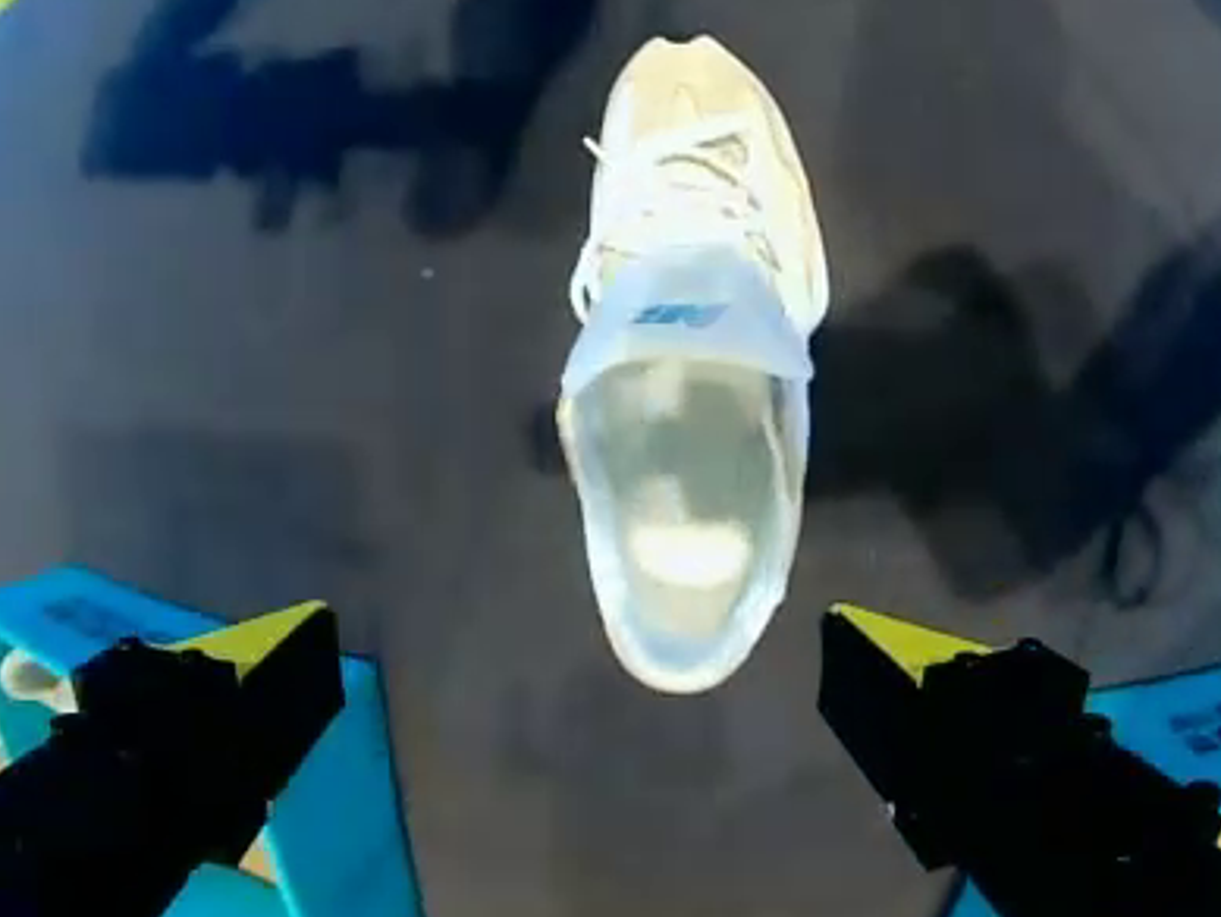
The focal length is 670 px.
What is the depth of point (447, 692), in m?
0.38
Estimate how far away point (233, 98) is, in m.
0.40
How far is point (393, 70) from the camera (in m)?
0.37
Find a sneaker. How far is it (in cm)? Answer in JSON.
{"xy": [698, 287], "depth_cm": 19.8}
